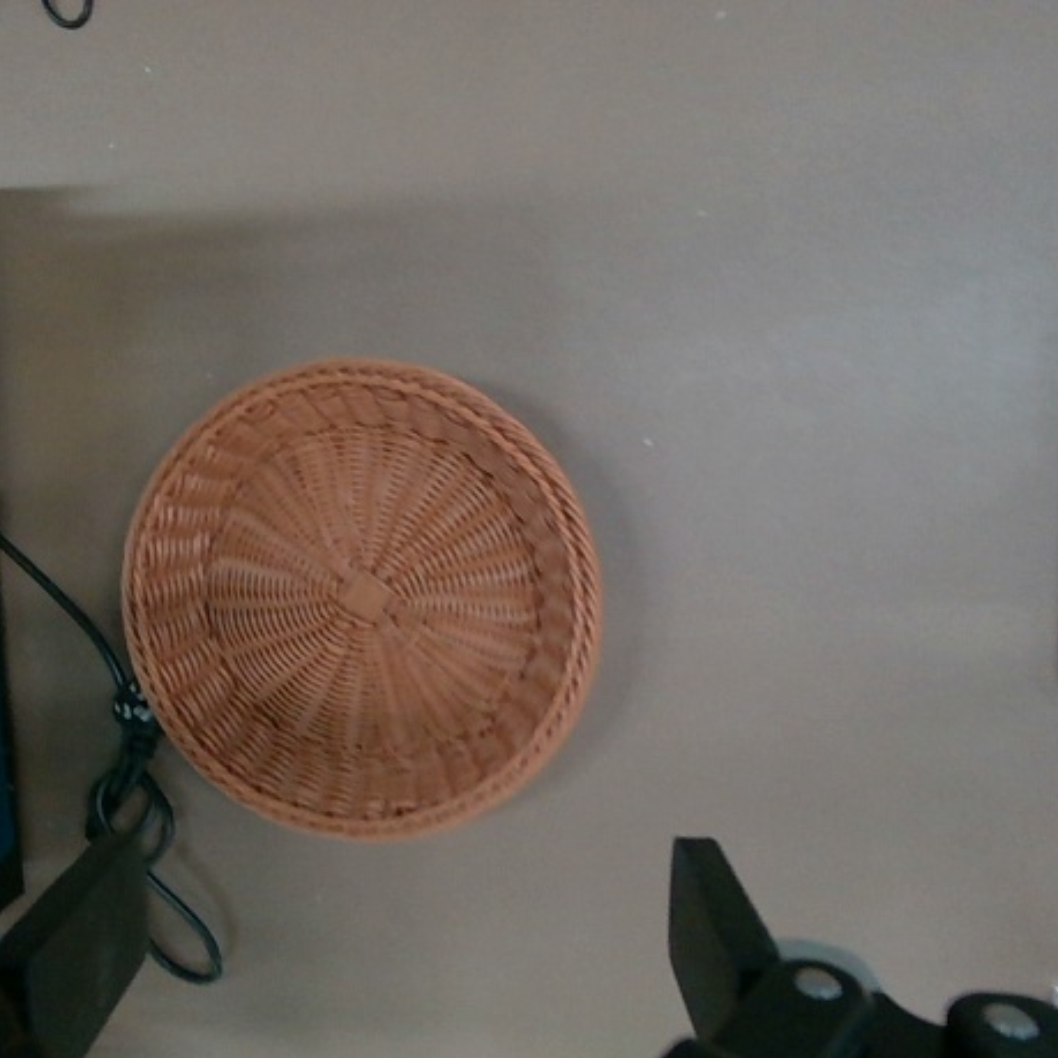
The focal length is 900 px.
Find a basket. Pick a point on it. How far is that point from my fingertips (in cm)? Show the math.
Where the fingertips would meet: pixel (414, 851), depth ~ 16.3 cm
Basket: pixel (365, 593), depth ~ 57.2 cm
Ahead = object depth - fingertip depth = 57.2 - 16.3 = 40.9 cm
Right of the fingertips ~ -6.2 cm
Down from the fingertips ~ -3.4 cm
Straight-line distance = sqrt(ahead**2 + right**2 + down**2) = sqrt(40.9**2 + (-6.2)**2 + (-3.4)**2) = 41.5 cm
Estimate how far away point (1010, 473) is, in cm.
54.8
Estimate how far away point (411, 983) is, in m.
0.626
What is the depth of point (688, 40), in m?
0.532
